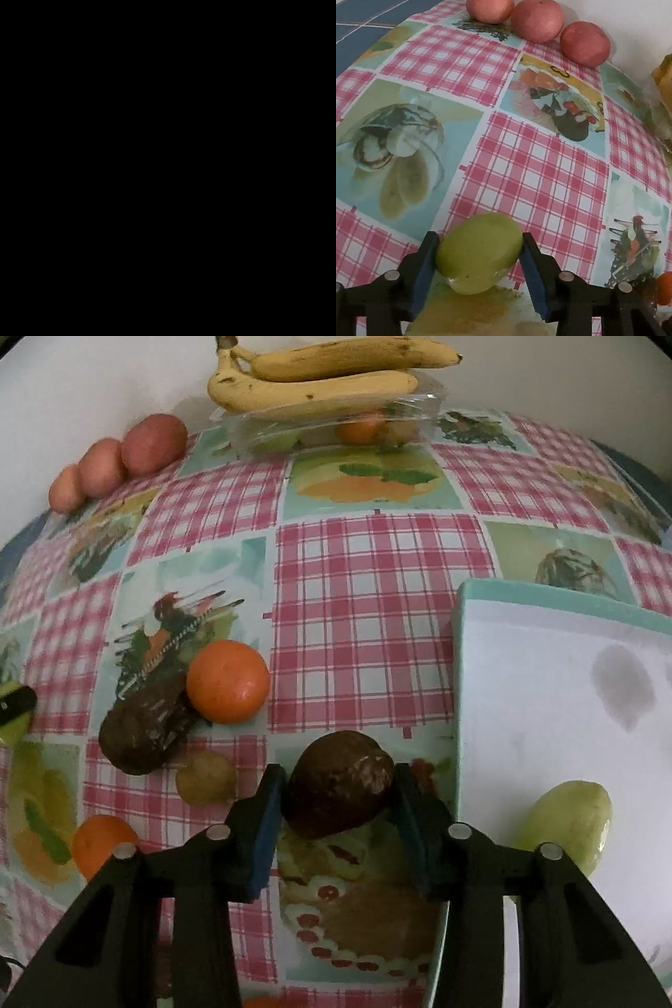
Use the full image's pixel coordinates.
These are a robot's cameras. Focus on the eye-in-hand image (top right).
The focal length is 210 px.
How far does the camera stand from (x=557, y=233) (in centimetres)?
14.4

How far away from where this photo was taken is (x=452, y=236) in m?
0.097

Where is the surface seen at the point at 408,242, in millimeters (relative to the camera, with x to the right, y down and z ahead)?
(-59, 47, 113)

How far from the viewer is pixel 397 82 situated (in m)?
0.162

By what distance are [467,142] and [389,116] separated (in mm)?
69

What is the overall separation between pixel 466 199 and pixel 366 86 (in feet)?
0.477

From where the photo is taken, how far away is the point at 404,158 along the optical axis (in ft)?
0.442

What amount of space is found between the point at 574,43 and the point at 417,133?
0.241m

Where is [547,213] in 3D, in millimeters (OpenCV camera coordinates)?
(33, 34, 148)

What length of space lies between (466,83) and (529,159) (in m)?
0.092

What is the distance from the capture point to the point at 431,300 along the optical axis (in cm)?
10.1

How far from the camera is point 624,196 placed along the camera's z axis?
0.586 feet

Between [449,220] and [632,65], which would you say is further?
[632,65]

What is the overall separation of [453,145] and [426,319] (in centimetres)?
12.4

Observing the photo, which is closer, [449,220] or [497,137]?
[449,220]

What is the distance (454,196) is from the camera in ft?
0.441

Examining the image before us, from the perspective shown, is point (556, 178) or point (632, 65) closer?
point (556, 178)

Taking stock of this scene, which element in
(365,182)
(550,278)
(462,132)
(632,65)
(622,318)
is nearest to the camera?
(622,318)

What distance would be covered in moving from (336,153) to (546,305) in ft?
0.550

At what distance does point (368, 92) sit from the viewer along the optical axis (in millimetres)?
150

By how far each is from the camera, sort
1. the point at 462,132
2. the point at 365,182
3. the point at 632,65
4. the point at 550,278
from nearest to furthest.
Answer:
the point at 550,278 → the point at 365,182 → the point at 462,132 → the point at 632,65

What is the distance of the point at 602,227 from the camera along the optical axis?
0.158m

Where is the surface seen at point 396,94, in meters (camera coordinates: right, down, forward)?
(-0.092, -0.067, 0.156)
